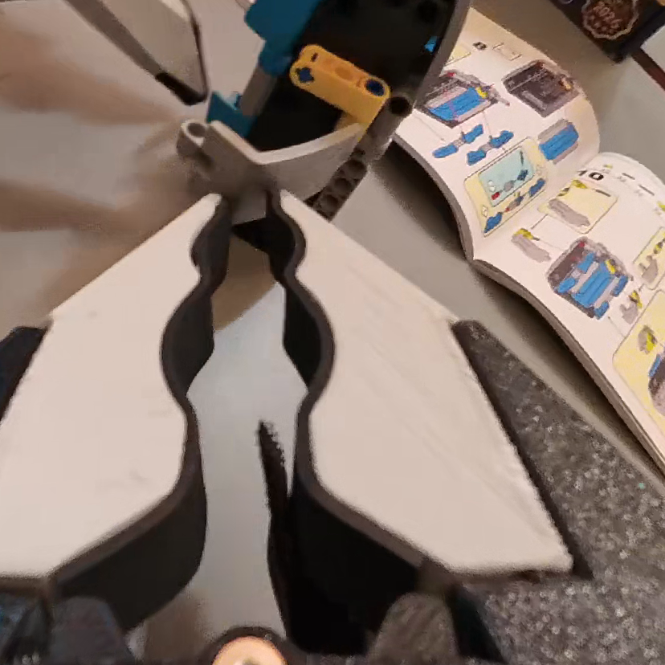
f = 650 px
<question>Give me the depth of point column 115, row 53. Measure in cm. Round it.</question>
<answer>I'd estimate 22 cm.</answer>
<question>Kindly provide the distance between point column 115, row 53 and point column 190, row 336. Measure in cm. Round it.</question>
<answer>It's about 17 cm.</answer>
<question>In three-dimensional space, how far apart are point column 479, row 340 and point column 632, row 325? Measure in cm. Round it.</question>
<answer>About 20 cm, straight-line.</answer>
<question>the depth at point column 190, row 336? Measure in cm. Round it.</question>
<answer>It's 10 cm away.</answer>
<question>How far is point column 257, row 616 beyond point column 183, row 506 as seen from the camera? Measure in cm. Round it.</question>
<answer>Approximately 10 cm.</answer>
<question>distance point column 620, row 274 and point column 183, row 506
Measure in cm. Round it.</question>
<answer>25 cm or so.</answer>
